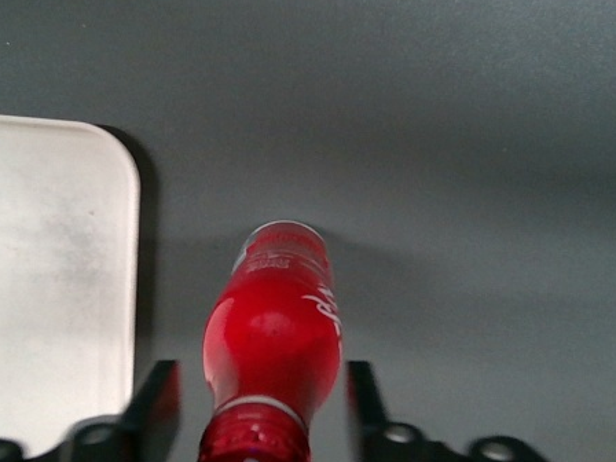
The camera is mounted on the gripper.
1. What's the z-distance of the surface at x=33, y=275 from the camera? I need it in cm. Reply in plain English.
The camera sees the surface at x=33, y=275 at a depth of 29.9 cm.
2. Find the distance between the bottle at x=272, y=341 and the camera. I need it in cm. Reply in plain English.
Seen from the camera, the bottle at x=272, y=341 lies at a depth of 16.5 cm.
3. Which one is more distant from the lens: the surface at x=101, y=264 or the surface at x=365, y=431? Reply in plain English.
Between the surface at x=101, y=264 and the surface at x=365, y=431, the one lying at greater depth is the surface at x=101, y=264.
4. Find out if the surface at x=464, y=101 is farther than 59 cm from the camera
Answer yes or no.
No.
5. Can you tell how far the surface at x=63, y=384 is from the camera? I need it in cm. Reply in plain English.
The camera is separated from the surface at x=63, y=384 by 31.4 cm.
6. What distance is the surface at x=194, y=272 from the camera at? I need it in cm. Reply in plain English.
Seen from the camera, the surface at x=194, y=272 lies at a depth of 30.2 cm.
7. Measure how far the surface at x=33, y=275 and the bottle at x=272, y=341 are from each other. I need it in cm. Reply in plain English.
Between the surface at x=33, y=275 and the bottle at x=272, y=341, the distance is 19.9 cm.
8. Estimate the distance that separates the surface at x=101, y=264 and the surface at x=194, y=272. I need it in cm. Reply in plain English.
The distance from the surface at x=101, y=264 to the surface at x=194, y=272 is 5.3 cm.
